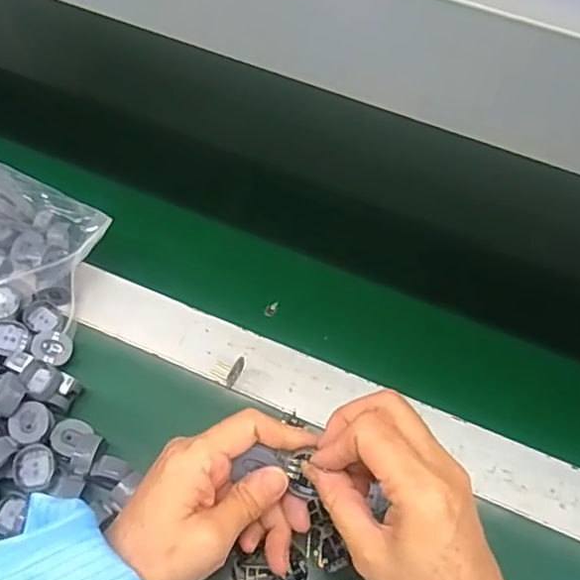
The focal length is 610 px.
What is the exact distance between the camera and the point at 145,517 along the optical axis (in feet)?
1.003

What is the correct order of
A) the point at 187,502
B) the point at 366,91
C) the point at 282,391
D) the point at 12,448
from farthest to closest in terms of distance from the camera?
the point at 366,91 > the point at 282,391 > the point at 12,448 > the point at 187,502

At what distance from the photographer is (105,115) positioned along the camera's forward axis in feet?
5.160

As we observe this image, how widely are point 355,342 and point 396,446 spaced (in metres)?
0.482

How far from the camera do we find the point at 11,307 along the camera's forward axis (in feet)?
1.490

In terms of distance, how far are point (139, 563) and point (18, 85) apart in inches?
52.98

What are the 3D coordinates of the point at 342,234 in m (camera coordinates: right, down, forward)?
(0.095, -0.101, 1.107)

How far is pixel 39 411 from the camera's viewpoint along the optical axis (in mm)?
411

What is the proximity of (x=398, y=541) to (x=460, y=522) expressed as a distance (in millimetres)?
30

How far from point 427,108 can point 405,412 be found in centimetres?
77.1

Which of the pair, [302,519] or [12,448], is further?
[12,448]

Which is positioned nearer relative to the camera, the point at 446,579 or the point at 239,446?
the point at 446,579

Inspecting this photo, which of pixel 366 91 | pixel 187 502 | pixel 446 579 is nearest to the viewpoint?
pixel 446 579

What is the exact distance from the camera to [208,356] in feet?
1.533

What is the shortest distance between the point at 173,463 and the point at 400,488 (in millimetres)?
114

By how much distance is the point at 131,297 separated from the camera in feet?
1.622

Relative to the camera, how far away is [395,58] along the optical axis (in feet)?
3.166

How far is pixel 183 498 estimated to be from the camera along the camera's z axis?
30.6cm

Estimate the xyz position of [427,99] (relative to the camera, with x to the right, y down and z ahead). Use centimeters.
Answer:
(22.2, -30.8, 98.4)

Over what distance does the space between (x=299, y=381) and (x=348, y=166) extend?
713 mm

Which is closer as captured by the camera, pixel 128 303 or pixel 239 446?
pixel 239 446

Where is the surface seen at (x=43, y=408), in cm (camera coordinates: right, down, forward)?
(-16.9, 8.1, 41.3)

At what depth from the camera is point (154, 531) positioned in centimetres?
30.1
